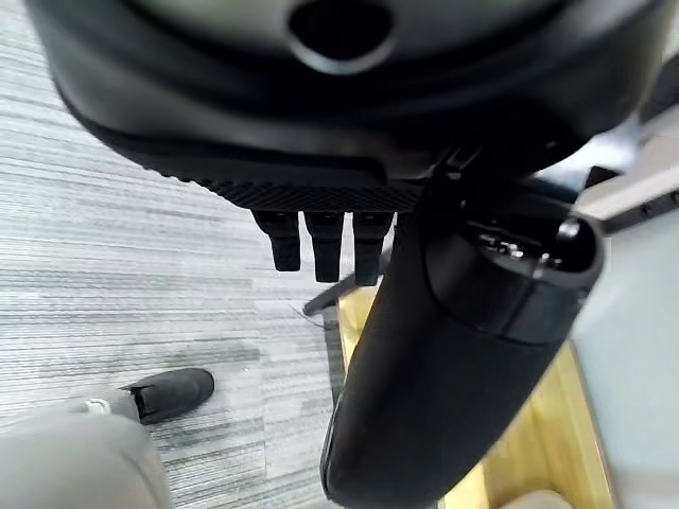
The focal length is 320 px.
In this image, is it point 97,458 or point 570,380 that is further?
point 570,380

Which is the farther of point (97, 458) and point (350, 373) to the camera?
point (97, 458)

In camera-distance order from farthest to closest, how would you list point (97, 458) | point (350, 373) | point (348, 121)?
1. point (97, 458)
2. point (350, 373)
3. point (348, 121)

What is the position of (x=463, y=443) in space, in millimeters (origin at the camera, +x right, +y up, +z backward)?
(22, -37, -67)

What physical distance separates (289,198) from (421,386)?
5.5 centimetres

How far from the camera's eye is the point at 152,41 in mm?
39

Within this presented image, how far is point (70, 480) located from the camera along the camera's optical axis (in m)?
0.143

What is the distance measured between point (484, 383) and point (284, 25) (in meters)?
0.063

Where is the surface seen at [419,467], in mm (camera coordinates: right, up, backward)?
(14, -45, -72)

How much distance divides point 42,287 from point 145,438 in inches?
16.39

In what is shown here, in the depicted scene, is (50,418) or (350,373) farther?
(50,418)

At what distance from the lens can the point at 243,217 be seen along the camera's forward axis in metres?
0.642

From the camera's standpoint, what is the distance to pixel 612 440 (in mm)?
437

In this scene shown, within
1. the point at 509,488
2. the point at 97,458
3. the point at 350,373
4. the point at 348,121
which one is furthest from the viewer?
the point at 509,488

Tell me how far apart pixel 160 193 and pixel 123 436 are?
19.85 inches

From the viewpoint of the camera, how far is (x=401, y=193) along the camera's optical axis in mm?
74

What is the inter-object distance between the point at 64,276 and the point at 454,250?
0.648 m

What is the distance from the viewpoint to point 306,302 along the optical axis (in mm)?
657

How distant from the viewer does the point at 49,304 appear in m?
0.482

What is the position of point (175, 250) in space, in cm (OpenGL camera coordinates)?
(-32.2, 2.9, -57.4)

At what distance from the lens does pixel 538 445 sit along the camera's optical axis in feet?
1.568

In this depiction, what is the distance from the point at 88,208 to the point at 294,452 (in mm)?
551

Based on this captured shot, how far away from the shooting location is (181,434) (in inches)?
20.31
